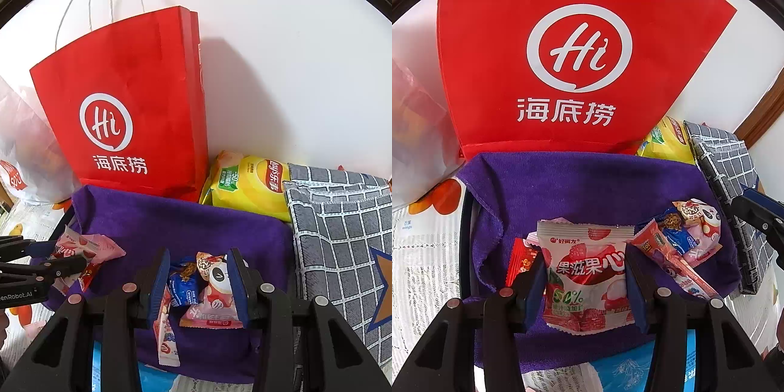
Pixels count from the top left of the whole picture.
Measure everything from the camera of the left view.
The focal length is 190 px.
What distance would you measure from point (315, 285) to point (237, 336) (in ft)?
0.330

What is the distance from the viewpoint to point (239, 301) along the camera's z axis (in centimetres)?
7.7

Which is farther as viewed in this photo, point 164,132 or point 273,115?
point 273,115

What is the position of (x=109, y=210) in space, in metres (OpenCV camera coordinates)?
(-0.146, 0.023, 0.290)

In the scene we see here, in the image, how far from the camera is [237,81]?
0.232 m

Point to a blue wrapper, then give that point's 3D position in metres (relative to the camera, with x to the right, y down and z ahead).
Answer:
(184, 289), at (-0.012, 0.099, 0.178)

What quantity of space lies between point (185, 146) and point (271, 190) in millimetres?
147

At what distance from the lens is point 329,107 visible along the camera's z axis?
0.714ft

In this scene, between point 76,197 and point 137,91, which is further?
point 76,197

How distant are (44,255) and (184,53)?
0.835 feet

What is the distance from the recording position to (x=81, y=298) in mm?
62

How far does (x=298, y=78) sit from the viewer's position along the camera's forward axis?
8.01 inches

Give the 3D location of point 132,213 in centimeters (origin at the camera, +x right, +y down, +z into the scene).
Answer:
(-10.0, 2.6, 28.2)

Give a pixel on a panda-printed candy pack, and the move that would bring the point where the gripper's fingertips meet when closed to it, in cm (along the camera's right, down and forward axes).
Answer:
(218,289), offset (1.9, 4.3, 2.7)

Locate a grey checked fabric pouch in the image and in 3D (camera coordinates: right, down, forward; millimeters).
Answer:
[345,229], at (226, 47, 210)

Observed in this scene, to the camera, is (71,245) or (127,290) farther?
(71,245)

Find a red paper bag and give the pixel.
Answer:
(134, 120)

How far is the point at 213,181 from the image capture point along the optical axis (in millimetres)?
271

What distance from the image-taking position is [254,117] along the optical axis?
0.271m

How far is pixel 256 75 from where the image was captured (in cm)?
21.8

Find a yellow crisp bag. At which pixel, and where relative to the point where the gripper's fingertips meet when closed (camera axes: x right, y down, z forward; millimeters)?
[252,184], offset (80, -60, 138)

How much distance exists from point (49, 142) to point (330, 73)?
0.485 meters
